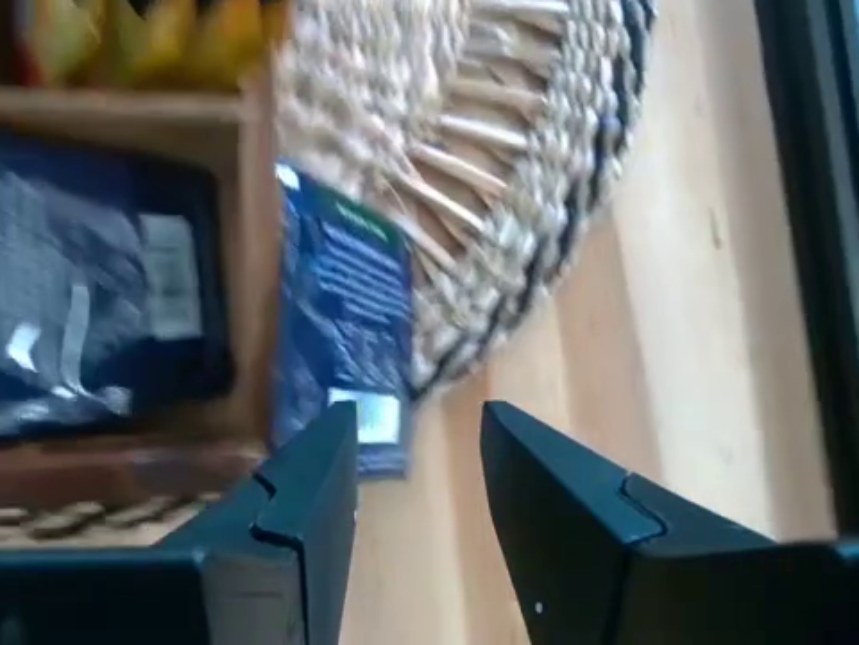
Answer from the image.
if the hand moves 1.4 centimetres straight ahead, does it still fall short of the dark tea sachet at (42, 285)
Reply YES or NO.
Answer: YES.
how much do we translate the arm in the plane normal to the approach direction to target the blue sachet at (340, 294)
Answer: Left: 1.9 centimetres, up: 1.0 centimetres.
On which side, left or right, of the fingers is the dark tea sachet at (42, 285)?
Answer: Left.
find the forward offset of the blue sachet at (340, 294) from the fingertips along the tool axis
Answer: About 4.9 centimetres.
